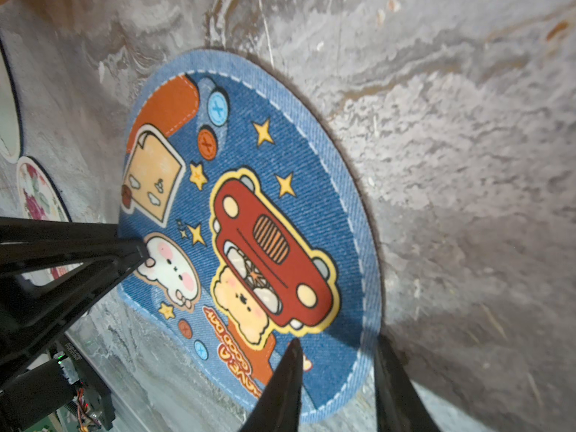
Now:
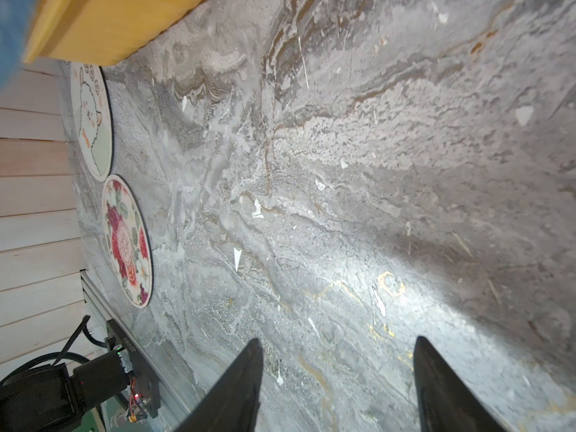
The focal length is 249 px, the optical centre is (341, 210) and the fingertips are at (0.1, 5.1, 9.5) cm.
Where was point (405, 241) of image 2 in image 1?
[410, 303]
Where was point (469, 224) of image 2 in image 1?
[508, 299]
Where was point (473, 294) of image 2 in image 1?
[503, 383]
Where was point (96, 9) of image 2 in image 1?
out of view
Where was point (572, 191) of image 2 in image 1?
out of view
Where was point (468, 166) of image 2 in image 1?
[518, 218]
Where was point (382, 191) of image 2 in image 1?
[380, 233]
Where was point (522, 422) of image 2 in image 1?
out of view
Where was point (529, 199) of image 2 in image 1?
out of view
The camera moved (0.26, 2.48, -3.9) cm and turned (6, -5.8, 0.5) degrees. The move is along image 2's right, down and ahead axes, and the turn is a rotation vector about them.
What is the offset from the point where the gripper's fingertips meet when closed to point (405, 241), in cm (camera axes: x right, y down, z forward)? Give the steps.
Match in image 1: (410, 303)
Lens distortion: small
With the camera's turn undone = (410, 303) rotated by (-6, 5.8, -0.5) degrees = (443, 337)
Parallax in y = 337 - 241 = 96 px
Pixels from centre = 337 - 210 = 127 px
Depth = (focal length * move down - pixels from centre * move ahead) / parallax = (249 * 2.48 - 127 * (-3.9)) / 96 = (617.52 - (-495.3)) / 96 = 1112.82 / 96 = 11.6 cm
Right of the camera ~ 2.9 cm
Down from the camera ~ 1.3 cm
From the fingertips = (right, down, depth) - fingertips = (2.9, 1.3, 11.6) - (0.1, 5.1, 9.5) = (2.8, -3.8, 2.1) cm
Is that point where the fingertips would close? no
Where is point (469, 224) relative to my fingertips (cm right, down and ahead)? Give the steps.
Match in image 1: (508, 299)
Lens distortion: small
With the camera's turn undone = (508, 299) rotated by (-6, 5.8, -0.5) degrees = (558, 337)
Parallax in y = 337 - 224 = 113 px
Pixels from centre = 337 - 210 = 127 px
Depth = (focal length * move down - pixels from centre * move ahead) / parallax = (249 * 2.48 - 127 * (-3.9)) / 113 = (617.52 - (-495.3)) / 113 = 1112.82 / 113 = 9.8 cm
Right of the camera = (x - centre x) * depth / focal length = (469 - 341) * 9.8 / 249 = 5.0 cm
Down from the camera = (y - centre y) * depth / focal length = (224 - 210) * 9.8 / 249 = 0.6 cm
From the fingertips = (right, down, depth) - fingertips = (5.0, 0.6, 9.8) - (0.1, 5.1, 9.5) = (4.9, -4.5, 0.3) cm
Is that point where the fingertips would close? no
